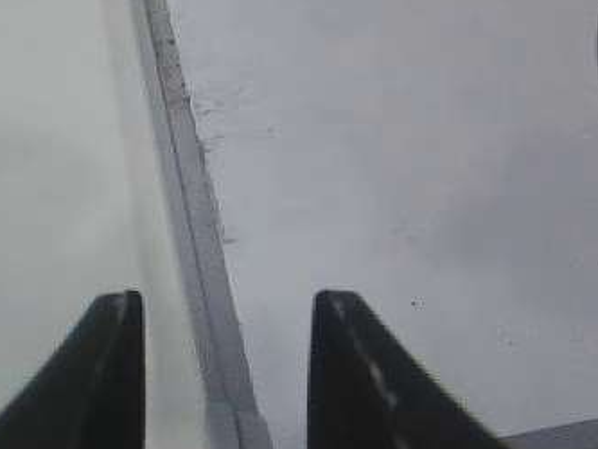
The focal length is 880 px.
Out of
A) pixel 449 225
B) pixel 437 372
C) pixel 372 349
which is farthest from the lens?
pixel 449 225

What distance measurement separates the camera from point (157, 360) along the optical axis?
32.9cm

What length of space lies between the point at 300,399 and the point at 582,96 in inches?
7.44

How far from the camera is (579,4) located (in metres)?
0.43

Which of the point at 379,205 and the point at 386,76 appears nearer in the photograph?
the point at 379,205

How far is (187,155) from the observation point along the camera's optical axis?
0.37 m

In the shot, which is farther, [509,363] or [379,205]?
[379,205]

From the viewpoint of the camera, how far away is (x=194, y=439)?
313 mm

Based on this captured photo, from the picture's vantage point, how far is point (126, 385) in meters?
0.10

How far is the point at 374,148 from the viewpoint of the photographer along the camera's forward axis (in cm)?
37.8

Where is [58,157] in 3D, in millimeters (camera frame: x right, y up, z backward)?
(-105, 29, -378)

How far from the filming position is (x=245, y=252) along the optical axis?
1.142ft

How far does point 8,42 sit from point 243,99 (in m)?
0.12

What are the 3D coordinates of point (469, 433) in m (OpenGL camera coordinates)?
(0.016, -0.019, -0.087)

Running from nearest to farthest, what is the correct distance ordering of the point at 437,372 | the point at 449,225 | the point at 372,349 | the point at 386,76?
the point at 372,349
the point at 437,372
the point at 449,225
the point at 386,76

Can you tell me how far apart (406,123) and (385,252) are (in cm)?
6.7

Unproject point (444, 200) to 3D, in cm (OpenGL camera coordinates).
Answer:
(5.8, 1.0, -36.6)

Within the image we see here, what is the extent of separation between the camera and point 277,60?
1.328 ft

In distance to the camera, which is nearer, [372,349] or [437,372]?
[372,349]

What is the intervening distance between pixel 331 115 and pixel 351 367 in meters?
0.30

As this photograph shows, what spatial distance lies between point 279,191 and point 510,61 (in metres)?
0.13

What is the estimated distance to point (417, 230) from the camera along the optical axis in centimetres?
35.7

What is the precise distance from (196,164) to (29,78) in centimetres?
9.9
